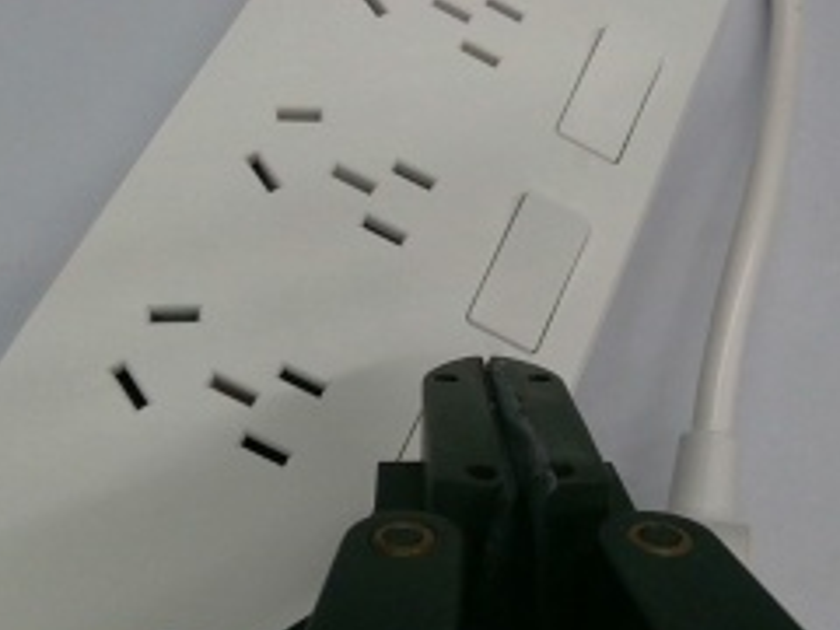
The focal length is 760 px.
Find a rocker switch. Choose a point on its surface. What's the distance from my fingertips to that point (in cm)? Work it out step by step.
Where the fingertips would meet: at (502, 430), depth ~ 11.2 cm
Rocker switch: at (530, 271), depth ~ 13.8 cm
Forward = object depth - fingertip depth = 13.8 - 11.2 = 2.6 cm
Right of the fingertips ~ 0.7 cm
Down from the fingertips ~ -2.8 cm
Straight-line distance = sqrt(forward**2 + right**2 + down**2) = sqrt(2.6**2 + 0.7**2 + (-2.8)**2) = 3.9 cm
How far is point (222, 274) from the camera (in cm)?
12.8
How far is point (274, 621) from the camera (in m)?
0.115
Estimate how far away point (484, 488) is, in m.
0.080
